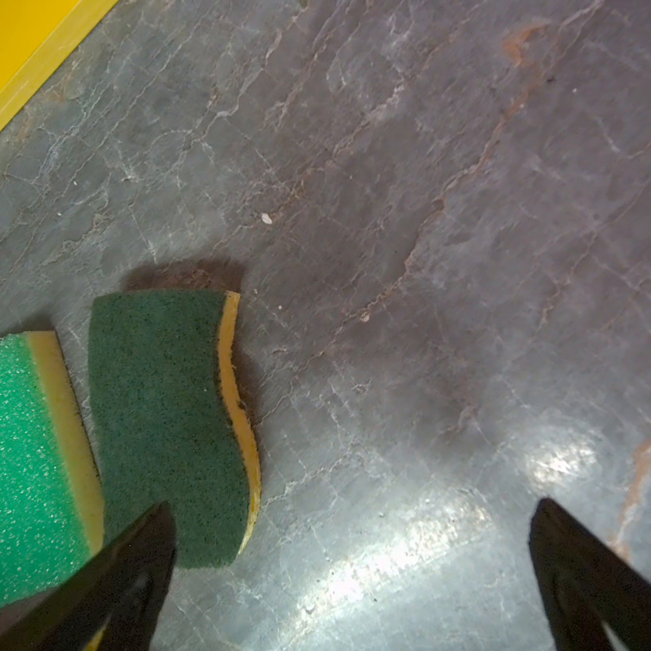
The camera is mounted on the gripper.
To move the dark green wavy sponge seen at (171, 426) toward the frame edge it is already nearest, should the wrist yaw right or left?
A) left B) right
B
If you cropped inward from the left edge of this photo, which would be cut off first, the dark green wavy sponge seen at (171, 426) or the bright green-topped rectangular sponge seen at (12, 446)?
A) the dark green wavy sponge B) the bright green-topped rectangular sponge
B
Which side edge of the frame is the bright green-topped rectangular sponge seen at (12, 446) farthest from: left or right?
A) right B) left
A
